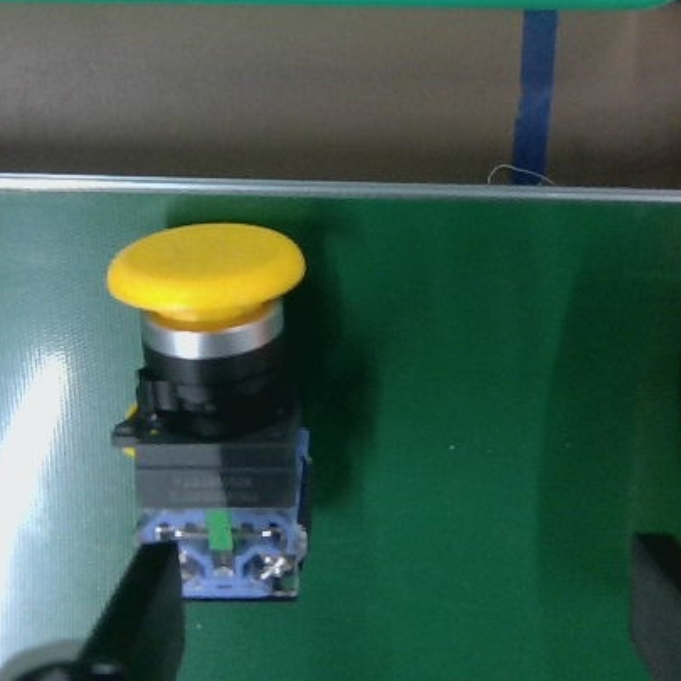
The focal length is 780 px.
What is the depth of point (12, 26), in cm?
23.2
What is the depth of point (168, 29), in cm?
23.2
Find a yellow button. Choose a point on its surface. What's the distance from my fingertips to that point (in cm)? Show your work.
Where the fingertips would meet: at (400, 559), depth: about 16.0 cm
Yellow button: at (202, 276), depth: about 15.0 cm
Forward = object depth - fingertip depth = 15.0 - 16.0 = -1.0 cm
Right of the fingertips: about -3.9 cm
Down from the fingertips: about -5.8 cm
Distance = sqrt(forward^2 + right^2 + down^2) = sqrt((-1.0)^2 + (-3.9)^2 + (-5.8)^2) = 7.1 cm
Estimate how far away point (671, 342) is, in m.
0.178
